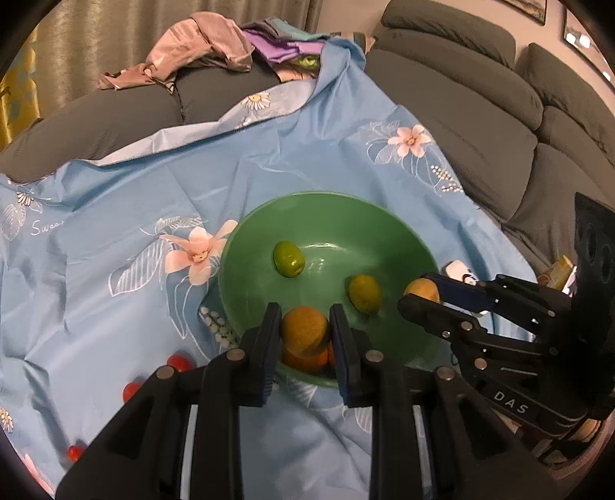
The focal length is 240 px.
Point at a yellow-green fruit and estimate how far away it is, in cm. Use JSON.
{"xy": [364, 289], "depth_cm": 24.3}
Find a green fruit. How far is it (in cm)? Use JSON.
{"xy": [289, 261], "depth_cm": 26.3}
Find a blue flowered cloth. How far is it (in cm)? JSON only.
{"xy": [148, 285], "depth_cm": 22.5}
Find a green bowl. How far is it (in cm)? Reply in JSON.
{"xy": [344, 237], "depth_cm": 29.7}
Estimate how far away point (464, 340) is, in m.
0.096
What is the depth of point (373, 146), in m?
0.548
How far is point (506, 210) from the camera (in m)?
0.518
